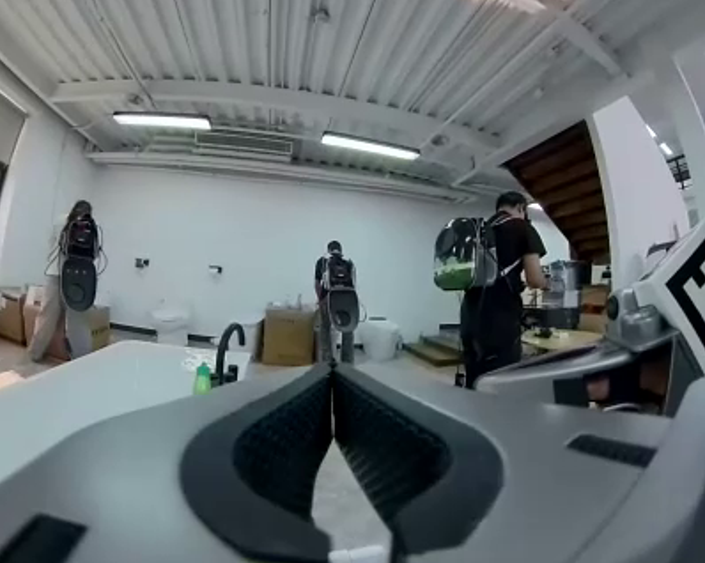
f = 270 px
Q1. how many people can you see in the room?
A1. three

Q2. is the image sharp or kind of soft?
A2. It's fairly soft and low-res, with little fine detail on the people in the background.

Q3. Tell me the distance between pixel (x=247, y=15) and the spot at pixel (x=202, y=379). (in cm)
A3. 225 cm

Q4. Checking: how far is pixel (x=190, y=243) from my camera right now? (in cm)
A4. 327 cm

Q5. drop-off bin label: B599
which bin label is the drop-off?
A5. B599

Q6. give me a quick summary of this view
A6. A wide-angle view past a gripper's dark ridged jaws into a white-walled workshop, where people wearing backpack-style gear stand near cardboard boxes, a white counter with a black faucet, and a wooden staircase.

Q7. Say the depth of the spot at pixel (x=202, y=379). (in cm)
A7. 50 cm

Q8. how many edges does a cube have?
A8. 12 edges

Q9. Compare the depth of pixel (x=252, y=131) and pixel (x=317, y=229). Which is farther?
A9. Pixel (x=317, y=229)

